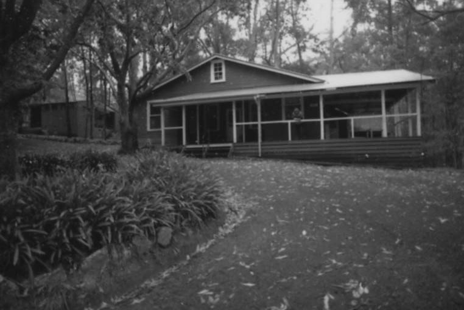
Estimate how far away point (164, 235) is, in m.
4.682
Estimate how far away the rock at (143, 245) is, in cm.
435.9
